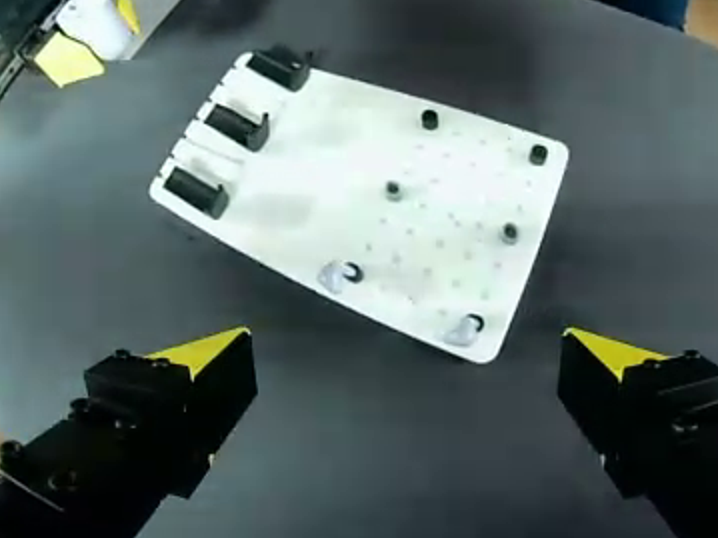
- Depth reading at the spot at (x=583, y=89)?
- The distance from the camera to the spot at (x=583, y=89) comes out to 27.3 centimeters.
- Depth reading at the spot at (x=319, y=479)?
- The distance from the camera to the spot at (x=319, y=479) comes out to 24.8 centimeters.
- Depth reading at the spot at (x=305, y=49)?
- The distance from the camera to the spot at (x=305, y=49) comes out to 34.4 centimeters.
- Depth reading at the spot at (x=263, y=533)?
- The distance from the camera to the spot at (x=263, y=533) comes out to 24.6 centimeters.
